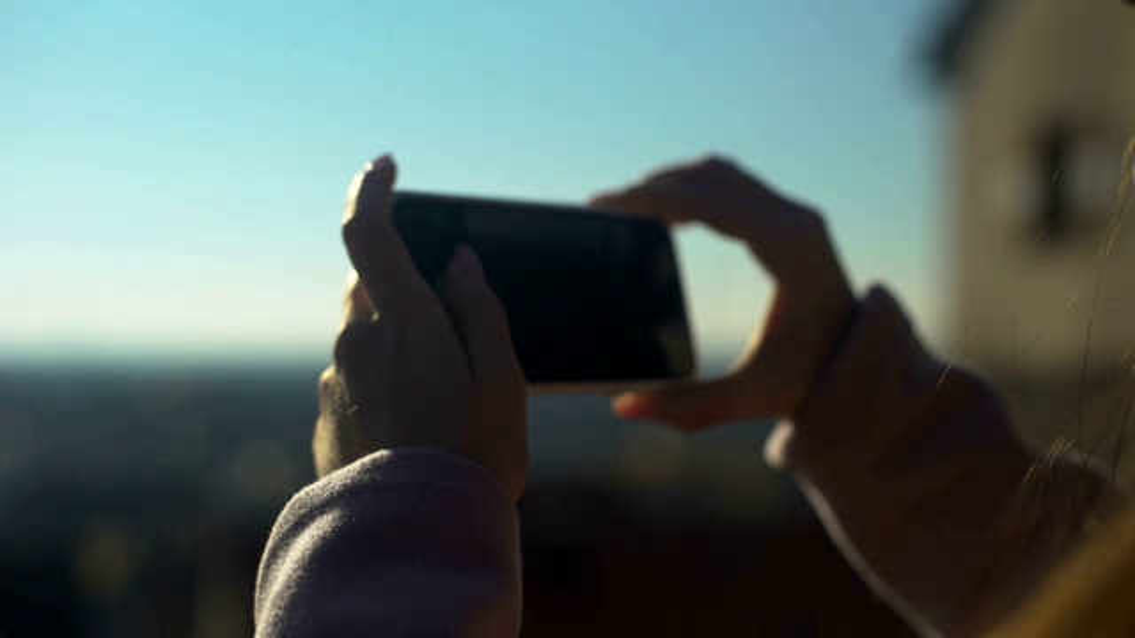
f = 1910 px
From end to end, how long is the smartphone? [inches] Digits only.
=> 5.7
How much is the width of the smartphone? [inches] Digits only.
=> 3.0
